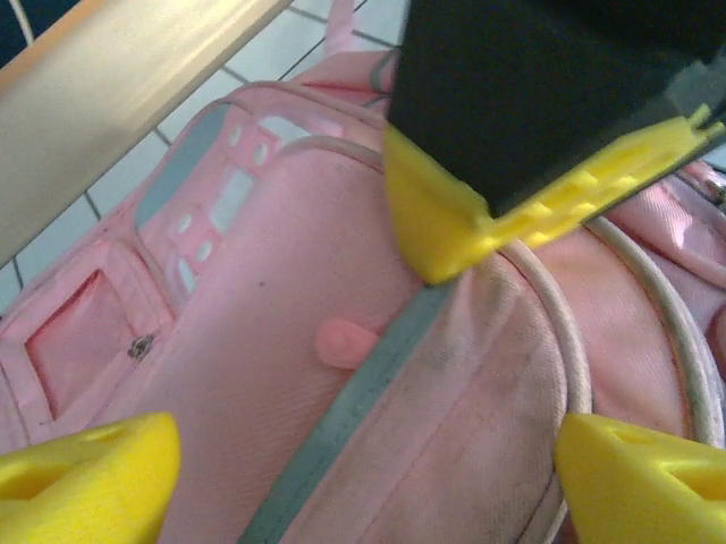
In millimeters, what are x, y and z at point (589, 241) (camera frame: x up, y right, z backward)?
(10, 70, -137)

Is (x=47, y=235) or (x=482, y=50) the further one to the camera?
(x=47, y=235)

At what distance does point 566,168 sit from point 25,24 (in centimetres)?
51.6

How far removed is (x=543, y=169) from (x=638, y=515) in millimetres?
58

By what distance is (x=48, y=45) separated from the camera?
41.9 cm

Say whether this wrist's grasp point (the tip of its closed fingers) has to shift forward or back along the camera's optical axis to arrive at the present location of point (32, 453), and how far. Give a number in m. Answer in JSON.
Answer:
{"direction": "back", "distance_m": 0.022}

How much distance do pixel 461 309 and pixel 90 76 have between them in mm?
493

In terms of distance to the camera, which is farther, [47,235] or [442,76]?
[47,235]

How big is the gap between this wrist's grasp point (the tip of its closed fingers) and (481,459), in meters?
0.033

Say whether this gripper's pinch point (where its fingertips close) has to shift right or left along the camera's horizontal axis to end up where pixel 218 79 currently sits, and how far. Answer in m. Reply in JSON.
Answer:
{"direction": "left", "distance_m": 0.154}

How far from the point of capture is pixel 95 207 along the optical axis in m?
0.451

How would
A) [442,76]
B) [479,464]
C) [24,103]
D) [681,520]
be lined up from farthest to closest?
[24,103], [479,464], [442,76], [681,520]

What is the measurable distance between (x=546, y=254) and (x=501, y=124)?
0.071 metres

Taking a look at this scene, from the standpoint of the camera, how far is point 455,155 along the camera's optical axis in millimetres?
89

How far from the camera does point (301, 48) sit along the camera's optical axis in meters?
0.446

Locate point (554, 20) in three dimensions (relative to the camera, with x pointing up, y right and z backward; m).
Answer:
(0.041, 0.031, -0.072)

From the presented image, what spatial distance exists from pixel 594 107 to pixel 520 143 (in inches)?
0.51

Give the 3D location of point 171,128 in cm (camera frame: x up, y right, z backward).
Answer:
(15.2, -19.8, -46.6)

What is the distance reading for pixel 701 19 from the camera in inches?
2.44

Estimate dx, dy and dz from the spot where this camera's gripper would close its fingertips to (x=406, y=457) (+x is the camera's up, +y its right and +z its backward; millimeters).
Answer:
(-12, 10, -19)

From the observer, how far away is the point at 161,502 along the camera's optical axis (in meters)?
0.088

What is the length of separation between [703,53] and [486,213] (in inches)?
1.54

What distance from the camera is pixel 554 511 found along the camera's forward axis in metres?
0.096

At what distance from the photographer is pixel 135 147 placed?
47.6 cm

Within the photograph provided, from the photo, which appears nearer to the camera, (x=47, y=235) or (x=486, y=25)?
(x=486, y=25)

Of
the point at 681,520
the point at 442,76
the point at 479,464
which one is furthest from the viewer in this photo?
the point at 479,464

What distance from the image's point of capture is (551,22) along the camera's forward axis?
72mm
